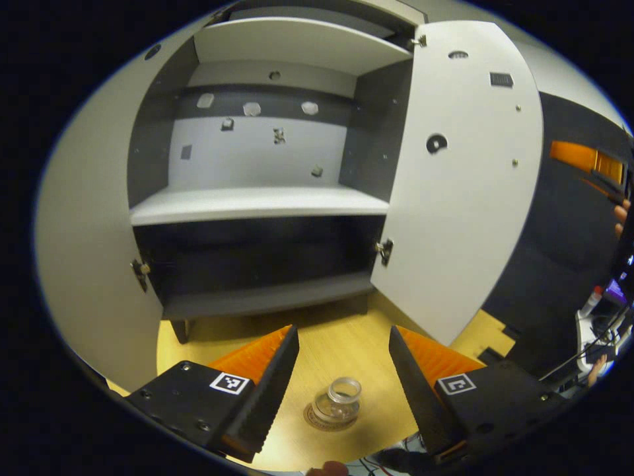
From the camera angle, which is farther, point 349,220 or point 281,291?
point 349,220

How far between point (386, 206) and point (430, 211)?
3.94 inches

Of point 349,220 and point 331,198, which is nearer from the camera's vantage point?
point 331,198

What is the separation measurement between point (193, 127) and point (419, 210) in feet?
1.844

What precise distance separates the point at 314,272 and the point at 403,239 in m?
0.208

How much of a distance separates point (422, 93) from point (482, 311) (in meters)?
0.675

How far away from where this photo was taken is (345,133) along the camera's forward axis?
535 millimetres

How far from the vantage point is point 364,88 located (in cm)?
43.1

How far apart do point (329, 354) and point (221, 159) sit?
1.861ft

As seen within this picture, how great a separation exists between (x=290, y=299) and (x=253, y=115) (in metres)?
0.498

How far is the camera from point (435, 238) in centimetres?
27.7

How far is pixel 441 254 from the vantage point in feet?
0.874

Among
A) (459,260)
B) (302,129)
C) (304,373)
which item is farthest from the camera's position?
(302,129)

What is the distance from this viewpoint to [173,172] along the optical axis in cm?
43.3

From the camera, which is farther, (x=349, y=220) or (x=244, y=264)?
(x=349, y=220)

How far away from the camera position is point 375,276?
41.6 centimetres

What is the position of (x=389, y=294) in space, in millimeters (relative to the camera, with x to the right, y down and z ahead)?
(138, 124, 375)

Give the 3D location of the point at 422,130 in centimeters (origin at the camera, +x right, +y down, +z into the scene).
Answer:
(17.1, -21.0, 28.3)

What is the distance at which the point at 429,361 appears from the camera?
0.084 meters

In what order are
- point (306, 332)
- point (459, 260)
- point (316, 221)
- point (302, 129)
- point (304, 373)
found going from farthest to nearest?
point (316, 221), point (302, 129), point (306, 332), point (304, 373), point (459, 260)

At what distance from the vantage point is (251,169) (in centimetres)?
50.8

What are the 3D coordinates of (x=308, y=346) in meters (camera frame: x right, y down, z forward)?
(-0.025, 0.253, 0.383)

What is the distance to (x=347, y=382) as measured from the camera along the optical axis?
274mm
